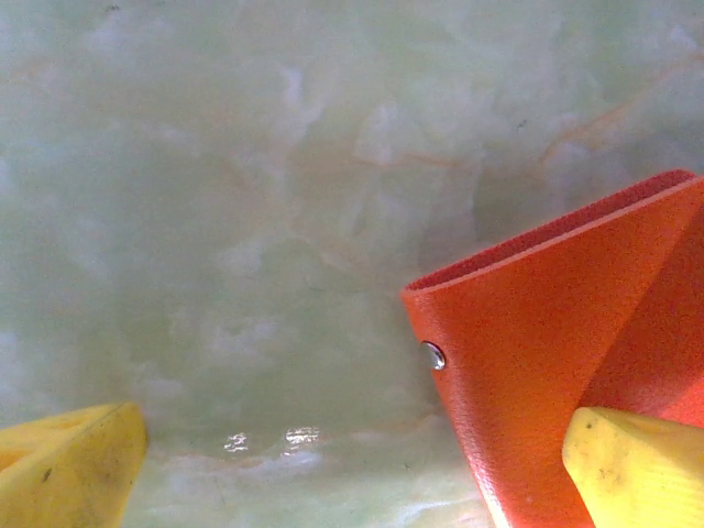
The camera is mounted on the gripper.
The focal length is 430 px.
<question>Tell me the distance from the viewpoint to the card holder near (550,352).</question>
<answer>8.5 centimetres</answer>
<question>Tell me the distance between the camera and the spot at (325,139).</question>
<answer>8.8 centimetres</answer>
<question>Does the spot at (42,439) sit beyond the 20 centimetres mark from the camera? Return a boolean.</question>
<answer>false</answer>
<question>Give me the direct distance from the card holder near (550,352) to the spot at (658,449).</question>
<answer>2.3 centimetres</answer>
